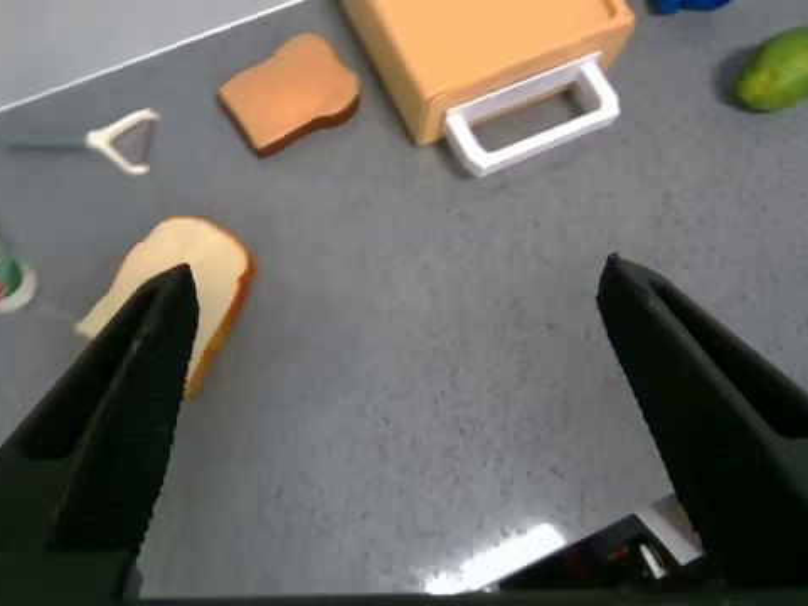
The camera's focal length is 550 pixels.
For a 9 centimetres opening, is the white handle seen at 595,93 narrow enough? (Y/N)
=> Y
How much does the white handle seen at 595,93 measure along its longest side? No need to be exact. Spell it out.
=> Fifteen centimetres
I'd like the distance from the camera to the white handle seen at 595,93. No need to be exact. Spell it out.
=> Forty-seven centimetres
